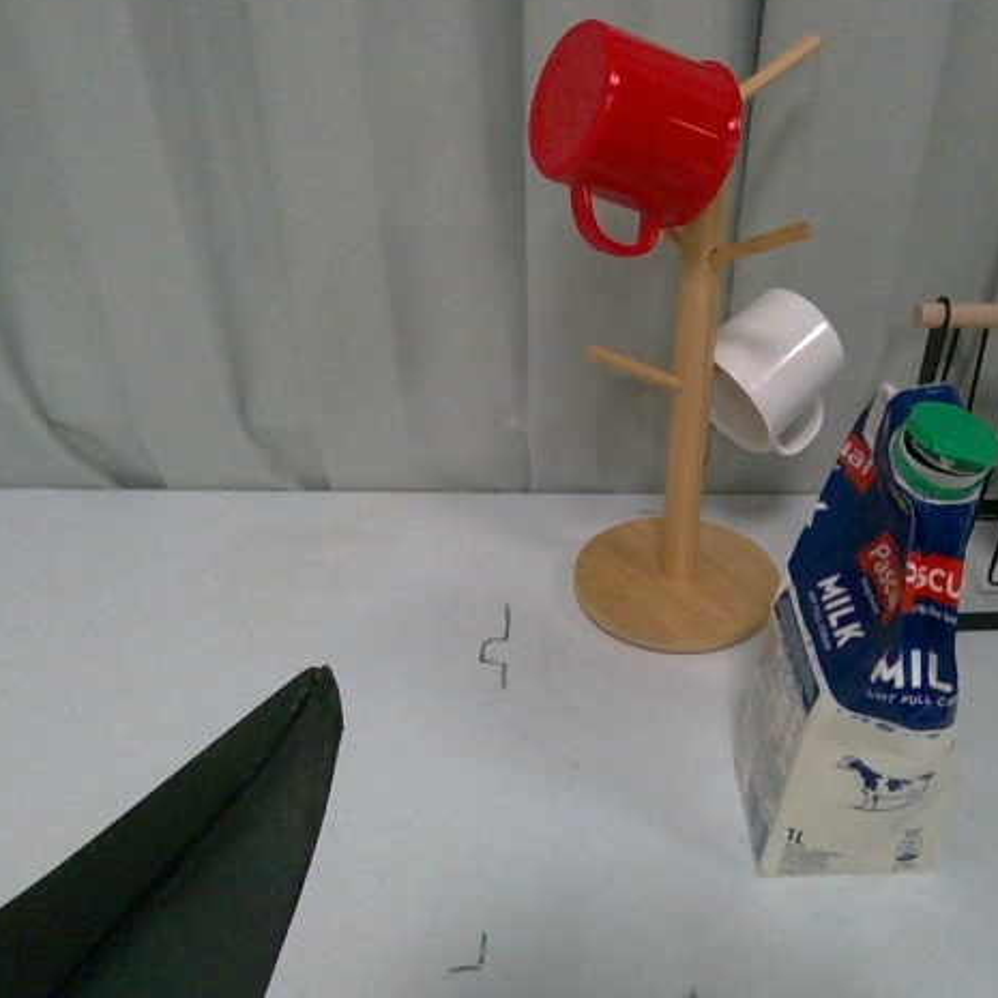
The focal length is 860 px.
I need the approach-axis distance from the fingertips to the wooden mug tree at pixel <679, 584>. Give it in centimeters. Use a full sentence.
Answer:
Looking down the gripper's axis, the fingertips are behind the wooden mug tree at pixel <679, 584> by 34.7 centimeters.
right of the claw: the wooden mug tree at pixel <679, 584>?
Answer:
Yes
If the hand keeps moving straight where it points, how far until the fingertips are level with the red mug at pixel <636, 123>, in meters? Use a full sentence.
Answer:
Along the tool axis, the red mug at pixel <636, 123> sits beyond the tool tip by 0.298 meters.
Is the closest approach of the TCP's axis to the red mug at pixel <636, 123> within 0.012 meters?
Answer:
No
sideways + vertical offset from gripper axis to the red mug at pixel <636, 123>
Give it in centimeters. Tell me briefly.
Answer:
Shift 0.8 centimeters right and 2.7 centimeters up.
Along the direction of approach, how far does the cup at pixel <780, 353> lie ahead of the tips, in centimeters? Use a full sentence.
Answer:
Ignoring sideways offset, the cup at pixel <780, 353> is ahead of the fingertips along the tool axis by 36.1 centimeters.
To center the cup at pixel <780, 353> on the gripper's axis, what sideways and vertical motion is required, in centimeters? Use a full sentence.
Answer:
It's 9.1 centimeters right and 9.4 centimeters down in the gripper's frame.
